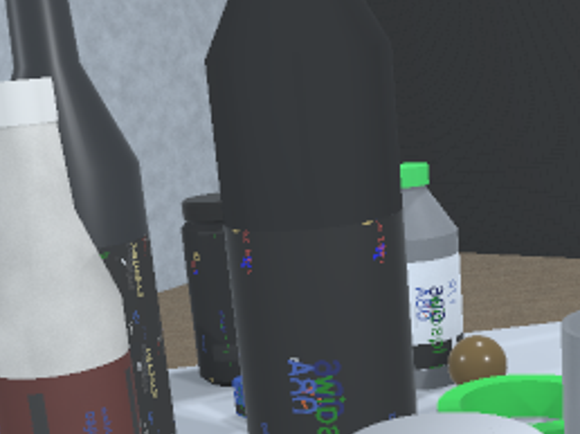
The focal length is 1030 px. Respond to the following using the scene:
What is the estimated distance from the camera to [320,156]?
0.459 metres

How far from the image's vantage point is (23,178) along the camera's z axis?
0.416 m

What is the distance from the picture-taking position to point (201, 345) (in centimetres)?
75.4

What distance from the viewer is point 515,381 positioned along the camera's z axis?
62.8cm

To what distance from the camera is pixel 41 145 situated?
418 millimetres

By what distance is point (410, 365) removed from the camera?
1.645 feet

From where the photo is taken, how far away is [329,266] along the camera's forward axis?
18.36 inches
